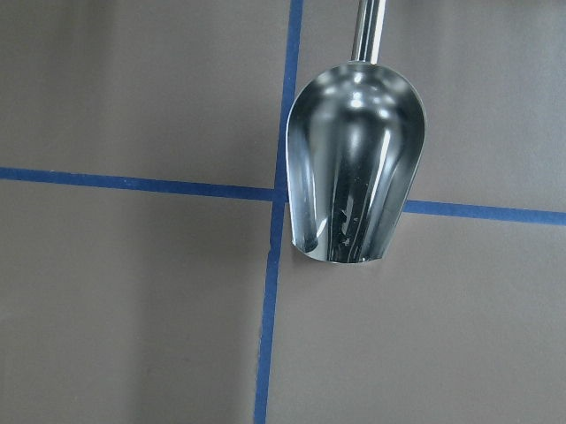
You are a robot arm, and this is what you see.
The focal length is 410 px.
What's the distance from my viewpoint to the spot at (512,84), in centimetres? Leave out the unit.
32.2

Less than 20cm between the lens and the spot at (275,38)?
No

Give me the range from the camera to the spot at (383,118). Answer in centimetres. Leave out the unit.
28.5

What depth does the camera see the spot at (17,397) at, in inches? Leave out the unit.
13.3

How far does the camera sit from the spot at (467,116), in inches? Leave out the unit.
12.7

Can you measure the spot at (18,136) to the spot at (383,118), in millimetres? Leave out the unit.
296

